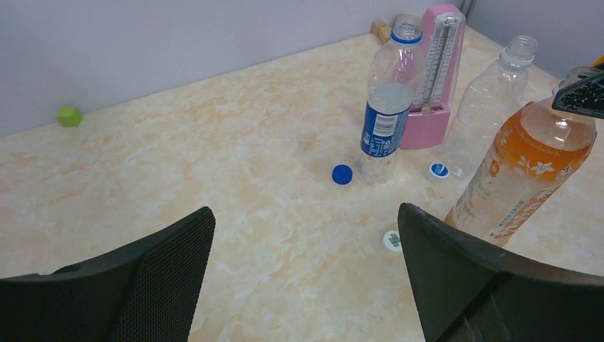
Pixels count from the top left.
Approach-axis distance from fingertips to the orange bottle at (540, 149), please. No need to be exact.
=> 3 inches.
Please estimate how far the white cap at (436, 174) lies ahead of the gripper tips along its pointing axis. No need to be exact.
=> 8 inches.
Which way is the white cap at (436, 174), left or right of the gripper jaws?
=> Right.
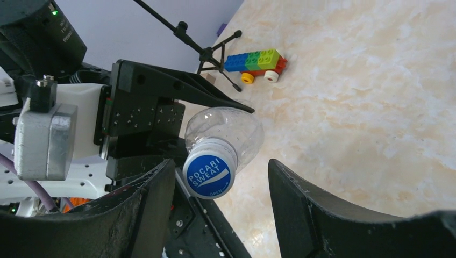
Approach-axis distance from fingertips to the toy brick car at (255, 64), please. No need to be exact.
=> 12 inches.
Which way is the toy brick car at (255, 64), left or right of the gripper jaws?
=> Right.
